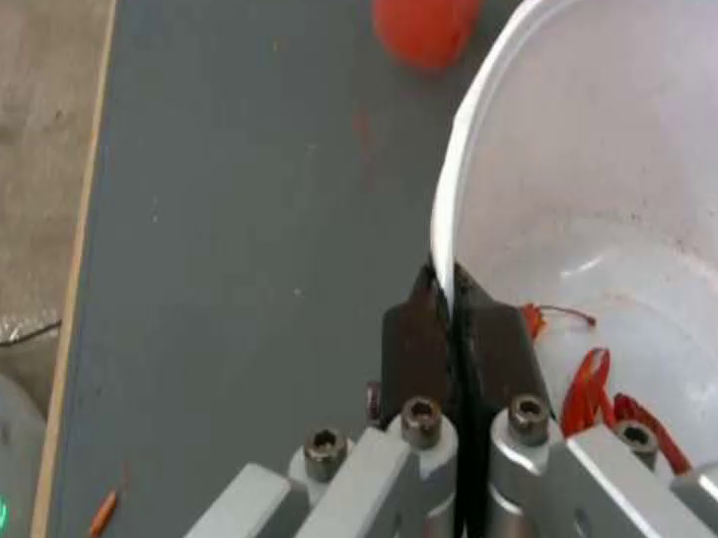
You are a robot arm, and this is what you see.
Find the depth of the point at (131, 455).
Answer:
0.183m
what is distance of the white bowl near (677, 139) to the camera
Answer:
0.195m
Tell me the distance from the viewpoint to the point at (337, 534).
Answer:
0.065m
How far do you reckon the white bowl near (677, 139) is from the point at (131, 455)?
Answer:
0.240m
